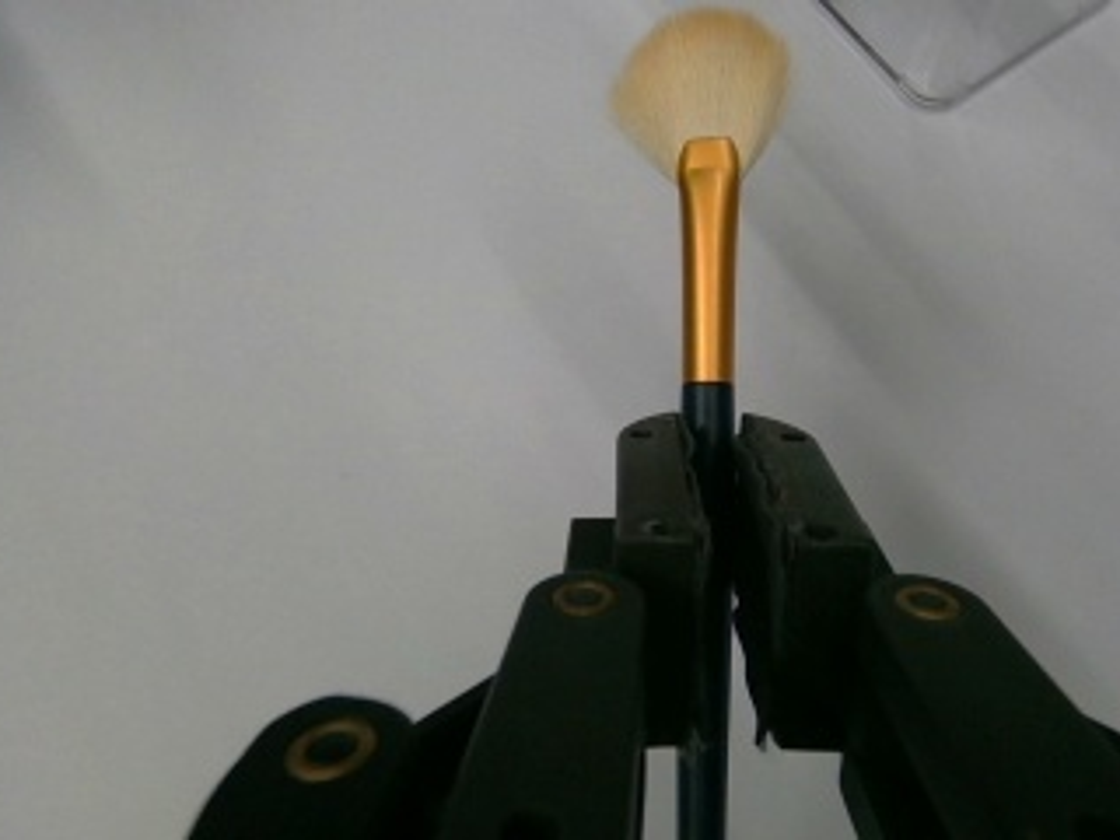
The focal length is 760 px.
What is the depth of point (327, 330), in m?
0.186
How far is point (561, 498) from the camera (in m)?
0.167
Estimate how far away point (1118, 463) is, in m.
0.155
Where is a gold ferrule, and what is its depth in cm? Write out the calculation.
Position in the image: (708, 155)
Edges: (710, 138), (710, 379)
Apparent size = 379 − 138 = 241 px
Actual size ≈ 2.7 cm
Distance = focal length × actual size / apparent size = 760 × 2.7 / 241 = 8.5 cm
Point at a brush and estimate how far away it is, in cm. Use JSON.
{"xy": [701, 78], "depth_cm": 8.7}
